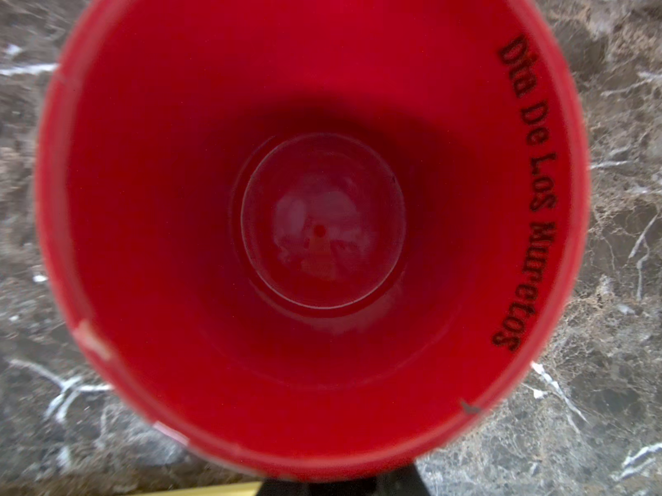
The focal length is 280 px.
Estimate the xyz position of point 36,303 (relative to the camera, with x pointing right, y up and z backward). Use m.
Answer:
(-0.212, -0.037, -0.210)

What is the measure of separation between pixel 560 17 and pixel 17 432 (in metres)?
0.52

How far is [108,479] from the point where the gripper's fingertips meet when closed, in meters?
0.23

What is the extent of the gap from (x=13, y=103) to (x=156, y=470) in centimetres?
27.2

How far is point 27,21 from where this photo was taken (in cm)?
21.2

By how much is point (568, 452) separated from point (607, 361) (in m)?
0.08

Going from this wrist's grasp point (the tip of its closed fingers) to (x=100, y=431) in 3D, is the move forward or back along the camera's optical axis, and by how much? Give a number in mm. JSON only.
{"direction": "forward", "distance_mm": 115}

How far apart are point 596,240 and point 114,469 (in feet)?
1.35

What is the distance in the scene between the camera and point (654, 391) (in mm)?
222

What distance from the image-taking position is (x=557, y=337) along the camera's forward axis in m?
0.22

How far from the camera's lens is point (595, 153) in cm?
22.3

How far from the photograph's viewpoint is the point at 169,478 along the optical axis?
21.0 cm

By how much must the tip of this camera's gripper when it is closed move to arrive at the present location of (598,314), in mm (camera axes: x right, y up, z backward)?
(220, -2, -127)

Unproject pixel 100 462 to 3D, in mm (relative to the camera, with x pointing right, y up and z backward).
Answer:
(-166, -145, -210)

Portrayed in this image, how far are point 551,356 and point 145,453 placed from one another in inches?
12.68

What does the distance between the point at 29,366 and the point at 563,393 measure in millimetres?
409

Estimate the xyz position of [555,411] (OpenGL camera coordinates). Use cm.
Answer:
(18.4, -12.5, -22.0)

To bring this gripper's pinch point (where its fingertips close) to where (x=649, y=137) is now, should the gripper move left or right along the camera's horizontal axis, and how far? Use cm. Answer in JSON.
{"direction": "right", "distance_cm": 27.1}

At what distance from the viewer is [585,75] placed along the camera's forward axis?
224 mm

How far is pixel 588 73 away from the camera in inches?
8.81

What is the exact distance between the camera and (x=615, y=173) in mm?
223

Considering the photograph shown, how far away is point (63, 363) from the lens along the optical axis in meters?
0.21
